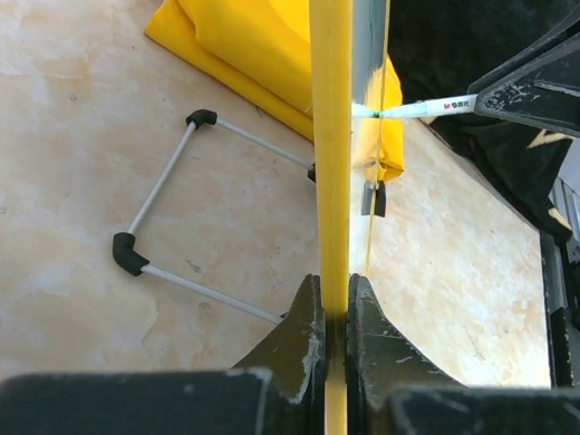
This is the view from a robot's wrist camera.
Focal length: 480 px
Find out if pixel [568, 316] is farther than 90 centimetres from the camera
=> no
